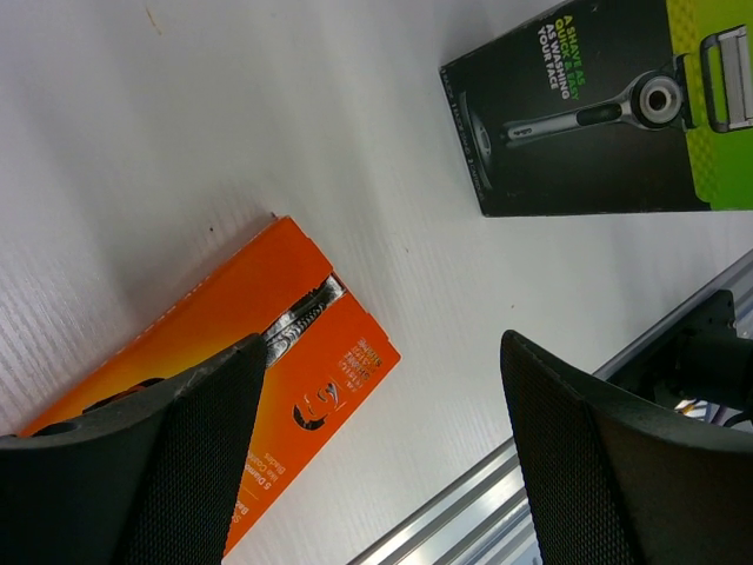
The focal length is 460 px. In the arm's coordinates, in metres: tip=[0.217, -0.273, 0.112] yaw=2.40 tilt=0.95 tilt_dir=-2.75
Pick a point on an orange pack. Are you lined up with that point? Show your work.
Orange pack: pixel (278, 291)
Going straight down, the gripper lands at: (293, 316)
Error right in the picture ≈ -0.007 m
Error up in the picture ≈ 0.012 m
Picture right, in the arm's axes = (cos(yaw), sin(yaw)) = (cos(2.40), sin(2.40)) = (-0.737, 0.675)
Picture up, in the arm's axes = (-sin(yaw), cos(yaw)) = (-0.675, -0.737)
Move = error right × picture right + error up × picture up = -0.007 × (-0.737, 0.675) + 0.012 × (-0.675, -0.737) = (-0.003, -0.014) m
Goal = tip + move = (0.217, -0.273) + (-0.003, -0.014) = (0.214, -0.287) m
Length of the move = √((-0.003)² + (-0.014)²) = 0.014 m
Lined up (within 0.02 m)? 0.014 < 0.02, so yes
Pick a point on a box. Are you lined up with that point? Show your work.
Box: pixel (607, 105)
Going straight down, the gripper lands at: (293, 316)
Error right in the picture ≈ 0.114 m
Error up in the picture ≈ 0.093 m
Picture right, in the arm's axes = (cos(yaw), sin(yaw)) = (cos(2.40), sin(2.40)) = (-0.737, 0.675)
Picture up, in the arm's axes = (-sin(yaw), cos(yaw)) = (-0.675, -0.737)
Move = error right × picture right + error up × picture up = 0.114 × (-0.737, 0.675) + 0.093 × (-0.675, -0.737) = (-0.147, 0.008) m
Goal = tip + move = (0.217, -0.273) + (-0.147, 0.008) = (0.070, -0.265) m
Length of the move = √((-0.147)² + 0.008²) = 0.147 m
Lined up (within 0.02 m)? 0.147 ≥ 0.02, so no
